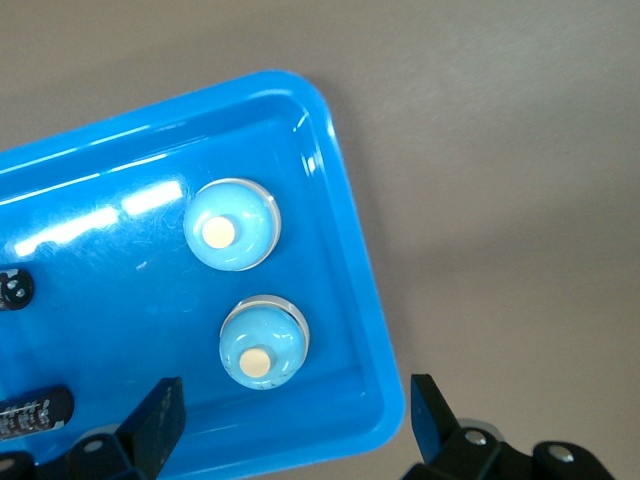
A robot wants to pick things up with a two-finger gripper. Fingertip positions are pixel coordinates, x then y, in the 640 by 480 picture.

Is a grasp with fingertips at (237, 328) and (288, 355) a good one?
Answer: No

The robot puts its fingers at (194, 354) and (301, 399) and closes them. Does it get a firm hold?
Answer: No

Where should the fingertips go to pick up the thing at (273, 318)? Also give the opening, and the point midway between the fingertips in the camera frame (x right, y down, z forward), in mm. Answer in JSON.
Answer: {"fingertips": [[211, 313], [320, 360]], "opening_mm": 85, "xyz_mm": [-40, 68, 276]}

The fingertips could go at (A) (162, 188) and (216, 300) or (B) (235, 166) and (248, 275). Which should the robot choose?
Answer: B

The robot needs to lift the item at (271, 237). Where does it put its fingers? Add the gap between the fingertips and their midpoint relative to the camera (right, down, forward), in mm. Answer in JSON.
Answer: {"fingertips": [[207, 165], [264, 278]], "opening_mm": 85, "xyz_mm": [-58, -12, 263]}

